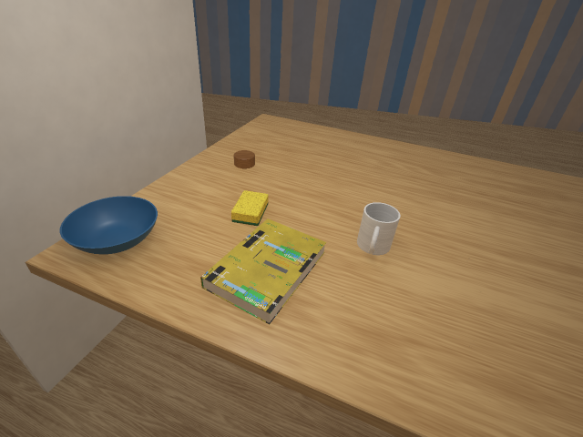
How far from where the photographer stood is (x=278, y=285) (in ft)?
1.796

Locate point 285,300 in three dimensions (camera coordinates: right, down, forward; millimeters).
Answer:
(-10, 138, 551)

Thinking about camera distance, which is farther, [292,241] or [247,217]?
[247,217]

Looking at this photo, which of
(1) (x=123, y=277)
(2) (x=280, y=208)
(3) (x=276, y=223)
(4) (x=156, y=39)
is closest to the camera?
(1) (x=123, y=277)

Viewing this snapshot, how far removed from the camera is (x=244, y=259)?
59.2 centimetres

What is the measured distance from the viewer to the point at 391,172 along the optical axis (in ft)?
3.169

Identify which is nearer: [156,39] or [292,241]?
[292,241]

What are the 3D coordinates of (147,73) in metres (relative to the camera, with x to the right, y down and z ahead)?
(-0.481, -0.484, 1.097)

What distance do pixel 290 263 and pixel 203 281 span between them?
0.153 metres

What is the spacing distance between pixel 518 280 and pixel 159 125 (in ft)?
3.889

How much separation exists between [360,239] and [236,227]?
0.264m

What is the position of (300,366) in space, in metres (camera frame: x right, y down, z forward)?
(0.012, 0.208, 0.463)

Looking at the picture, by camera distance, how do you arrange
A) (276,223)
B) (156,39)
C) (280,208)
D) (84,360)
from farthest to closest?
(84,360) > (156,39) > (280,208) > (276,223)

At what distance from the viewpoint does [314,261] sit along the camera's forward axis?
2.051 ft

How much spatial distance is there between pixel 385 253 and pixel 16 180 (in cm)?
89.8

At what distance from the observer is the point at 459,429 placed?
0.409 meters

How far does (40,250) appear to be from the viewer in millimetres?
921

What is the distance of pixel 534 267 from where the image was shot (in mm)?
664

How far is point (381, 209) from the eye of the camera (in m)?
0.680

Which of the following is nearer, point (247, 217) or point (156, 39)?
point (247, 217)

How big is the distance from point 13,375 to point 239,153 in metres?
1.082

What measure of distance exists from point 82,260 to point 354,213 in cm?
56.9

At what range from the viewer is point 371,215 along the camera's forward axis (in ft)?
2.256
